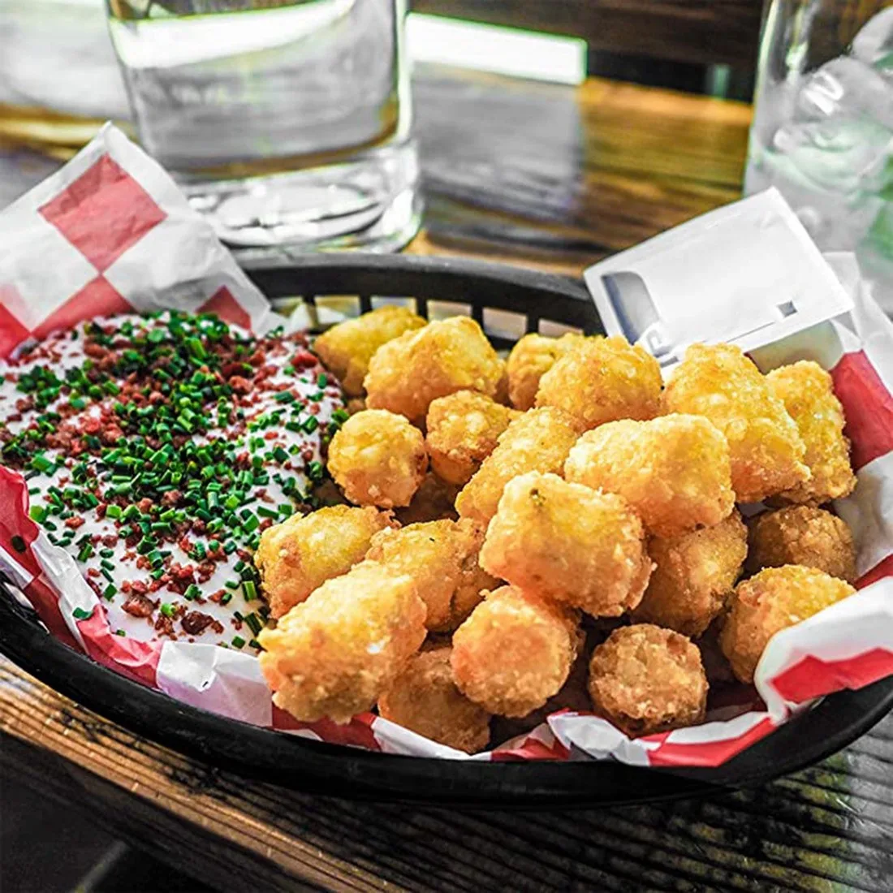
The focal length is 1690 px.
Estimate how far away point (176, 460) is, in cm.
37.2
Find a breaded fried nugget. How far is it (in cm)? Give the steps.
Pixel: (342, 643)
Opposite edges: (273, 702), (412, 582)
Span in pixels = √((412 - 273)² + (702 - 582)²) = 184 px
Physical span ≈ 3.3 cm
Distance = focal length · physical span / span in pixels = 1690 · 3.3 / 184 = 30.3 cm
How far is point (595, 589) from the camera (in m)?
0.309
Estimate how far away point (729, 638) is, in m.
0.323
